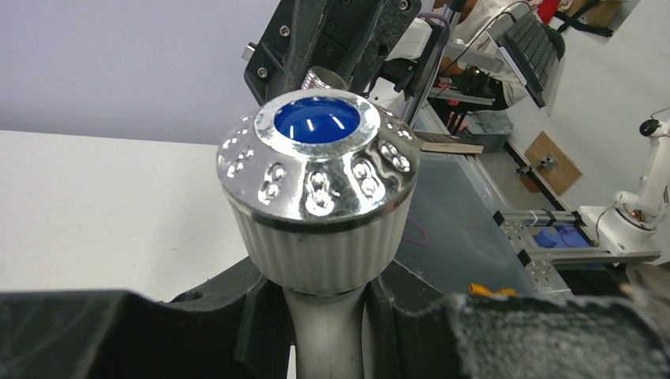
Query: I need to know if the surface at (318, 51) is closer than 41 cm to the camera. Return a boolean.
Result: True
Query: What distance separates the surface at (532, 227) from the camera? No need to be exact.
Result: ~86 cm
Query: Taking 440 cm as the threshold, is the surface at (523, 125) beyond it from the camera? Return a boolean.
Result: False
